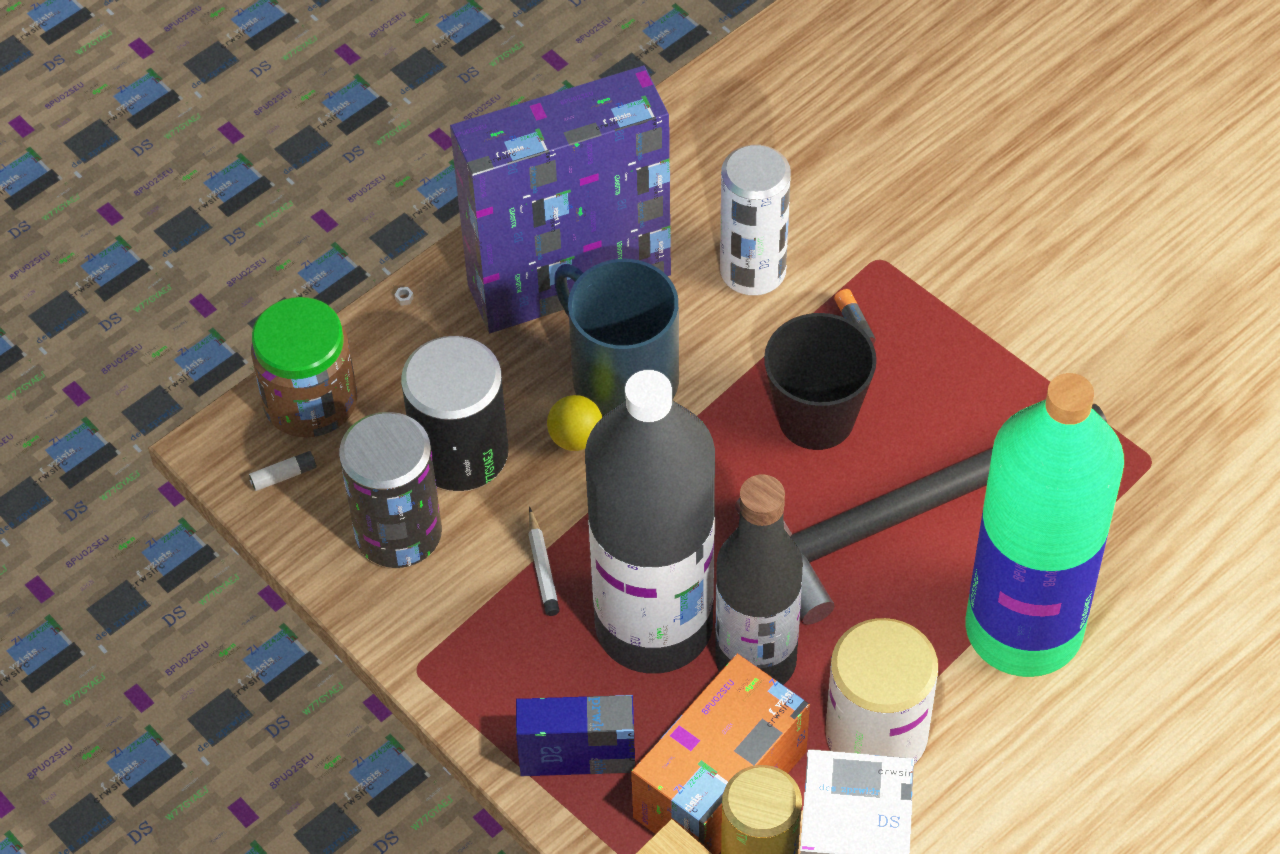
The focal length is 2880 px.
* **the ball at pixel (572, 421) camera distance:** 2.2 meters
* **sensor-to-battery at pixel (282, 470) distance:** 2.2 meters
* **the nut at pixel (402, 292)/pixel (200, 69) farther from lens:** pixel (200, 69)
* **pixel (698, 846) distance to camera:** 2.0 meters
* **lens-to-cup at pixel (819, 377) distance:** 2.2 meters
